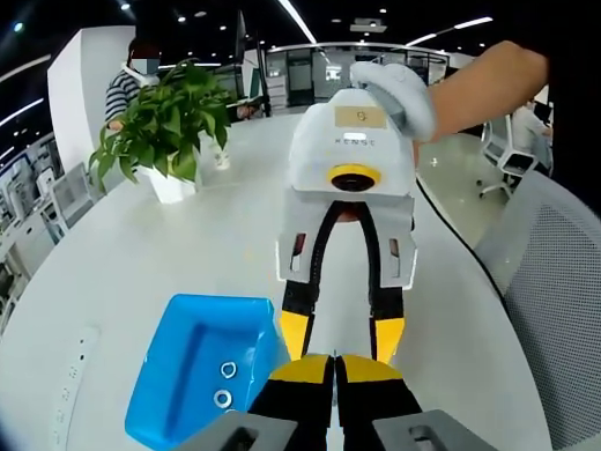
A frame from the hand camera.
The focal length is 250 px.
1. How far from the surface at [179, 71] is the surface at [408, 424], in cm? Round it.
64 centimeters
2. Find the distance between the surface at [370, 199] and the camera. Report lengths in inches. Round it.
6 inches
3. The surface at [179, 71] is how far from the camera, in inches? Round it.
17 inches
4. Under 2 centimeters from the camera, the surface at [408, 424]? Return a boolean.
False
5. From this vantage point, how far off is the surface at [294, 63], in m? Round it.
4.96 meters
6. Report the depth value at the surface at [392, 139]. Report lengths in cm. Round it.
10 centimeters
